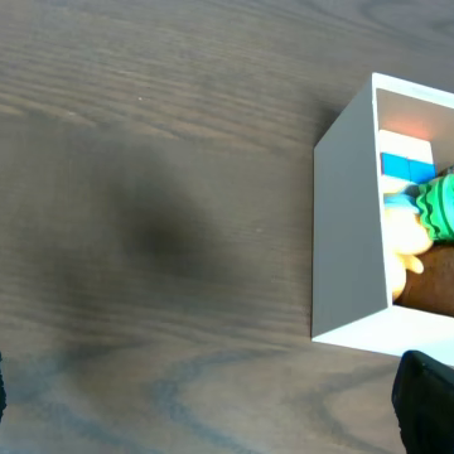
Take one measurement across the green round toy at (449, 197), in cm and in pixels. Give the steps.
Real size ≈ 5.0 cm
Endpoints: (449, 174), (449, 240)
Size in pixels = 240 − 174 = 66 px
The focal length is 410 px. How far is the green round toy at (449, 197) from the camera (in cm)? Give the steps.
Depth = focal length × real size / size in pixels = 410 × 5.0 / 66 = 31.1 cm
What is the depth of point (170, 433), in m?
0.273
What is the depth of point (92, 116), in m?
0.366
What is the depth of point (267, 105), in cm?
41.3
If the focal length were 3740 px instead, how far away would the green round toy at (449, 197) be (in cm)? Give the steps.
Depth = focal length × real size / size in pixels = 3740 × 5.0 / 66 = 283.3 cm
